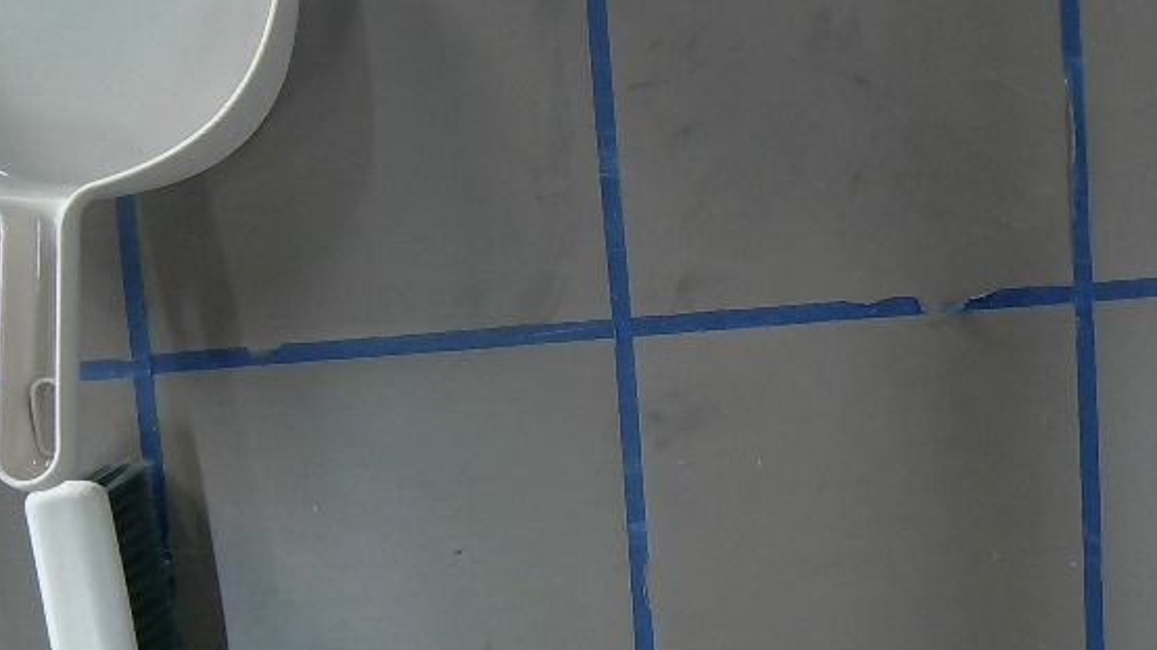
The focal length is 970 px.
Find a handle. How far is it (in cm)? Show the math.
Position in the image: (40, 228)
Edge pixels: (35, 490), (37, 199)
Size in pixels = sqrt((37 - 35)**2 + (490 - 199)**2) = 291 px
Actual size ~ 13.0 cm
Distance = focal length * actual size / size in pixels = 970 * 13.0 / 291 = 43.3 cm
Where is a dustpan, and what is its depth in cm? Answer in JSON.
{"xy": [136, 19], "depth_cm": 47.3}
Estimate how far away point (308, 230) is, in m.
0.49
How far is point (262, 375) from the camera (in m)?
0.49
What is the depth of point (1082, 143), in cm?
49.2
